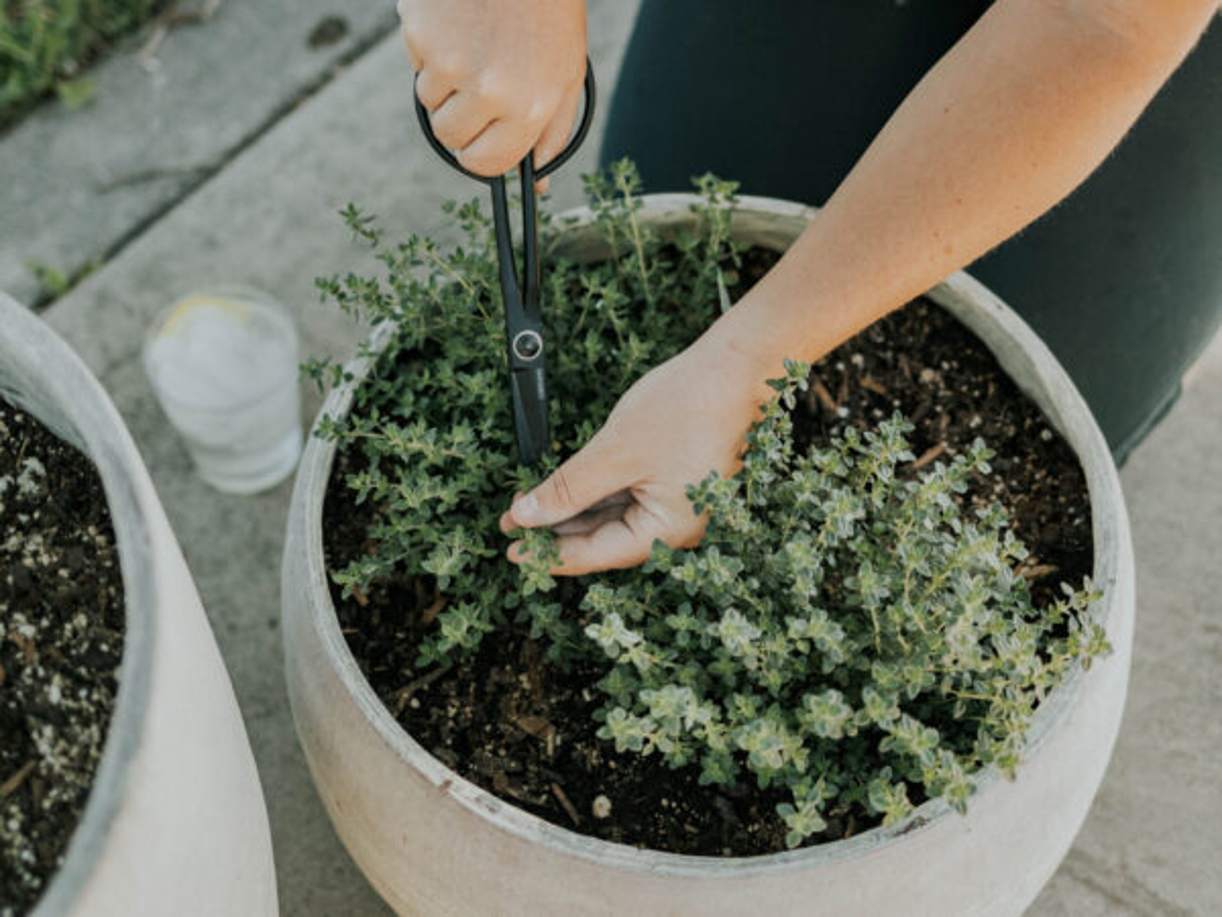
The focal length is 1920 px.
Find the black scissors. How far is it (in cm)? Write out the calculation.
Position in the image: (530, 284)
Edge pixels: (530, 463), (587, 60)
Size in the image = sqrt((587 - 530)^2 + (463 - 60)^2) = 407 px
Actual size ≈ 17.8 cm
Depth = focal length * actual size / size in the image = 1920 * 17.8 / 407 = 84.0 cm
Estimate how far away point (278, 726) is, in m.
1.13
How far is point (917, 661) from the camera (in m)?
0.77
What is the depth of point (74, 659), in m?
0.71
